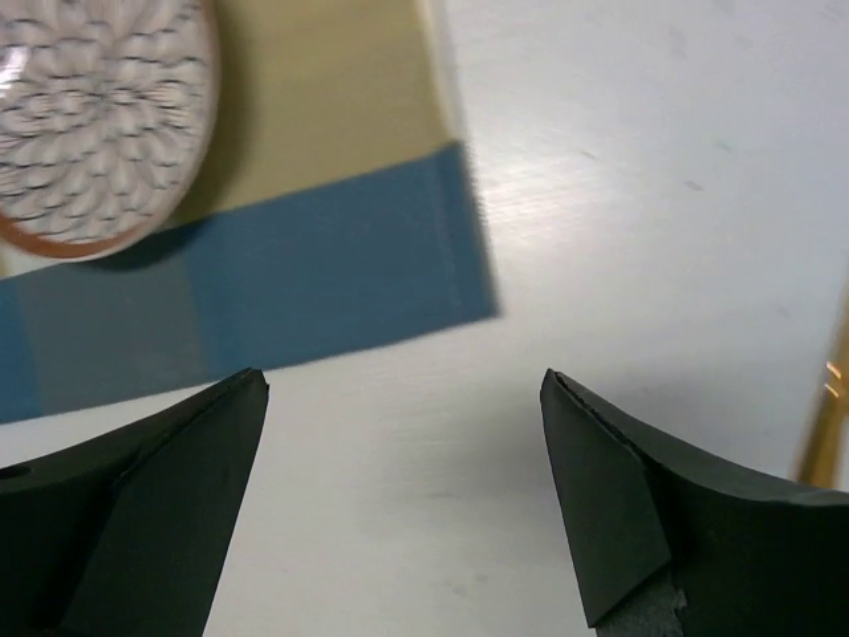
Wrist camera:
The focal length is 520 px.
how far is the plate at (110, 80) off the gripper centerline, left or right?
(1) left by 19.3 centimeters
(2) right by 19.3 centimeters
1

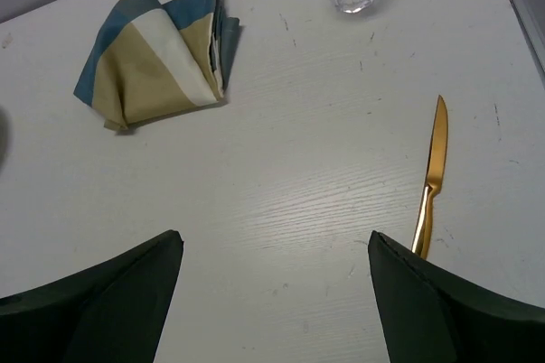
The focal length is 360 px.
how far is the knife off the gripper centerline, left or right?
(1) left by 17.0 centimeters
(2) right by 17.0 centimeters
2

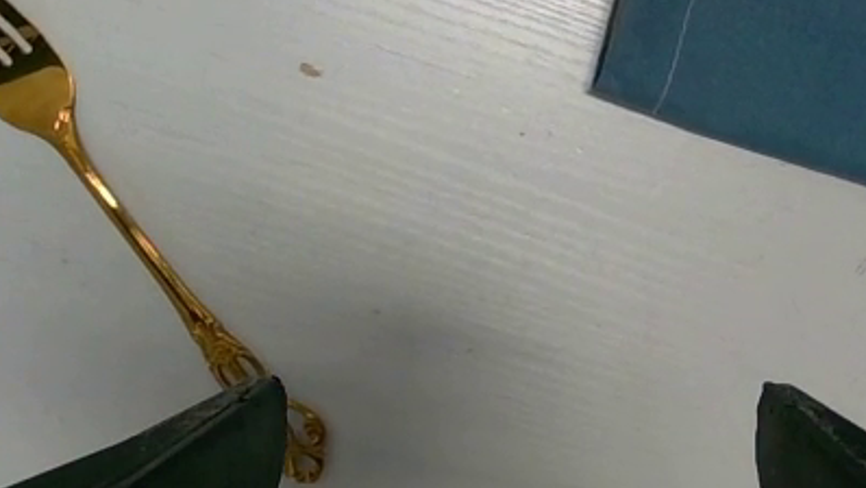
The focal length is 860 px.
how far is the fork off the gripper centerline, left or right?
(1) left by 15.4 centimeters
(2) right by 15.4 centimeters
1

